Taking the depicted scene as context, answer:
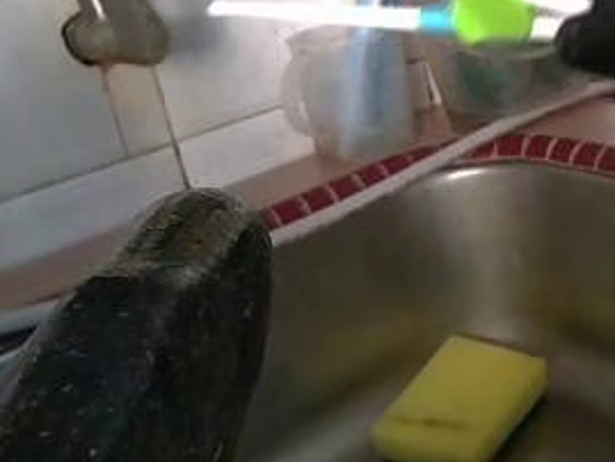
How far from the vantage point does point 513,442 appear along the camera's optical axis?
530mm

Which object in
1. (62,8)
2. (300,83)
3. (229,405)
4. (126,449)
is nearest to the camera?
(126,449)

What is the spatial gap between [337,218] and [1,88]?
18.6 cm

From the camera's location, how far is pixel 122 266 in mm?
82

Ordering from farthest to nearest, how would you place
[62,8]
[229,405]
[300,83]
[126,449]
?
[300,83]
[62,8]
[229,405]
[126,449]

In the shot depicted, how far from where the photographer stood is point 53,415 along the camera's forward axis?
66 millimetres

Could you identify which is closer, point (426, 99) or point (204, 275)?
point (204, 275)

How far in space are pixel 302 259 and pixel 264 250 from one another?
41.1 centimetres

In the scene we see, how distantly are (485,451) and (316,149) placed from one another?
0.21 metres

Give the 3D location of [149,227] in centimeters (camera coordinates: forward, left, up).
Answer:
(9.2, 1.5, 0.0)

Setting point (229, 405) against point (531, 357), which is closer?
point (229, 405)

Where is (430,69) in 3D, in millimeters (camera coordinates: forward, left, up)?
(560, -76, 99)

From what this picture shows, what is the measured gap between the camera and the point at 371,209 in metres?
0.53

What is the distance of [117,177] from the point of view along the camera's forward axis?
546 millimetres

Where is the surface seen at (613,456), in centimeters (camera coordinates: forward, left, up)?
(49.8, -16.9, -12.6)

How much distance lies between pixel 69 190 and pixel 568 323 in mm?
301

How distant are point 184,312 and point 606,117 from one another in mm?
511

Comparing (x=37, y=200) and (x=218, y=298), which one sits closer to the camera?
(x=218, y=298)

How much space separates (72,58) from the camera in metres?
0.52

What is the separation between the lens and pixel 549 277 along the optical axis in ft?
1.82

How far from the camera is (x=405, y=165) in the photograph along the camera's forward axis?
55.6cm

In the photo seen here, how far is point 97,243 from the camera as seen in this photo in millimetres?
532

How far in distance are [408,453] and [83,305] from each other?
46.4 centimetres
